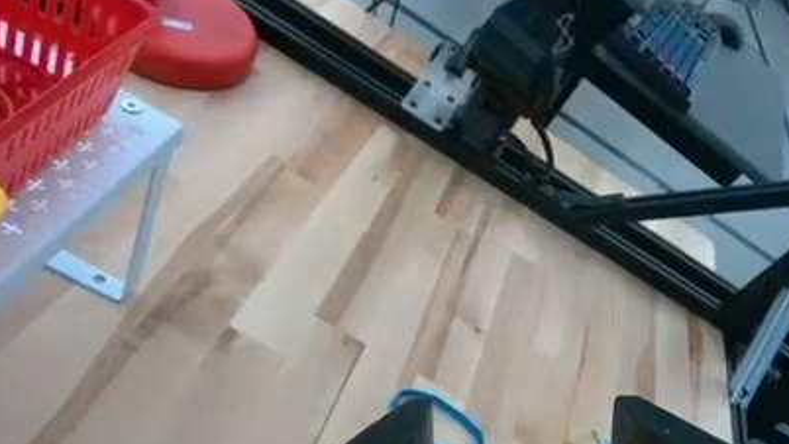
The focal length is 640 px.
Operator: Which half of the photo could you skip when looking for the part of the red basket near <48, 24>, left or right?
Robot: Right
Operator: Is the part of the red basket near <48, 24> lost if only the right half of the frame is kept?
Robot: Yes
